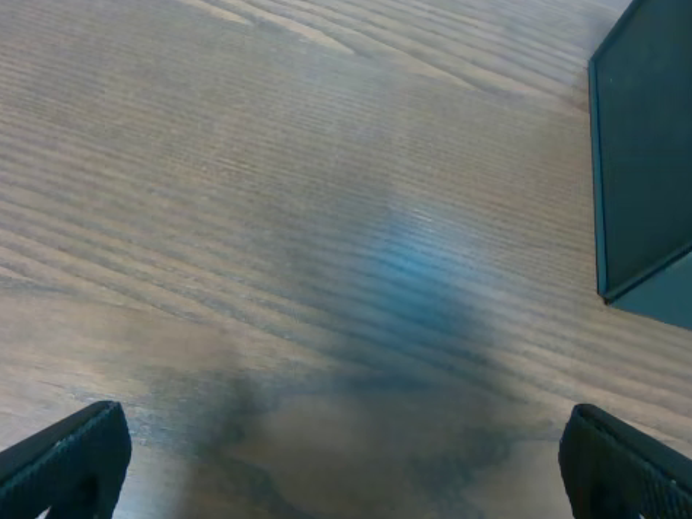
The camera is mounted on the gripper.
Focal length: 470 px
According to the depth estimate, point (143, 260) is eight inches from the camera.
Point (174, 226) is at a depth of eight inches.
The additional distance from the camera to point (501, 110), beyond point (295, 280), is three inches.
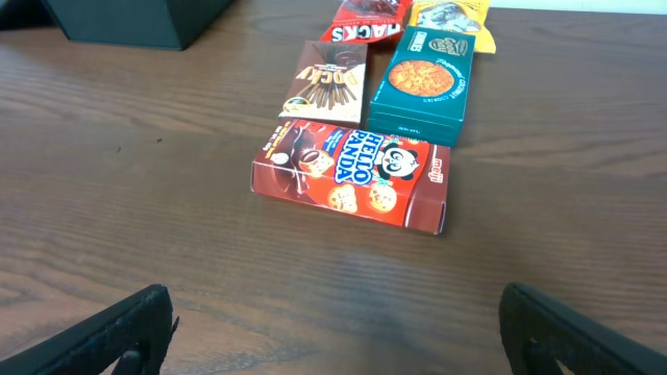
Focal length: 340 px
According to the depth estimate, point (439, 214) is nine inches from the camera.
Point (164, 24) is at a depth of seventeen inches.
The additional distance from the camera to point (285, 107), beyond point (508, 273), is three inches.
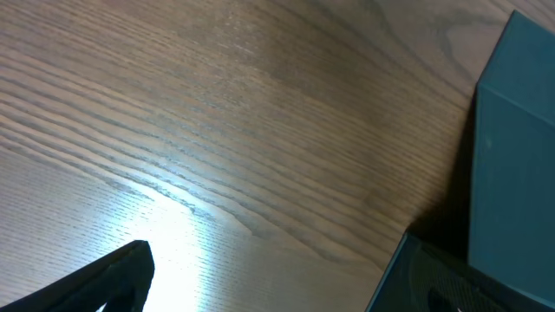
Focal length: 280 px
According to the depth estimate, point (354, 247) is eleven inches from the camera.
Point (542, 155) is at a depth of eleven inches.
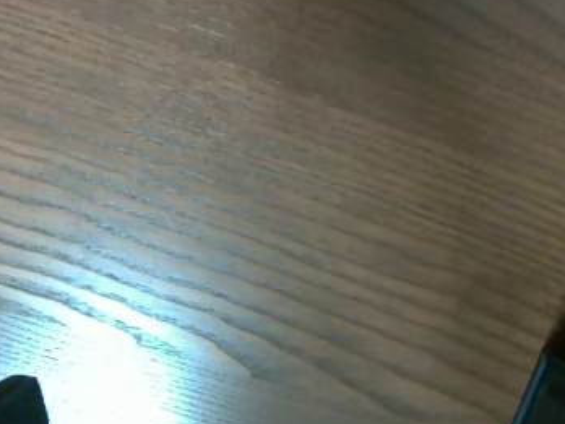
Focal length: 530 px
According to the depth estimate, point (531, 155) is eleven inches from the camera.
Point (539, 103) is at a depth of ten inches.
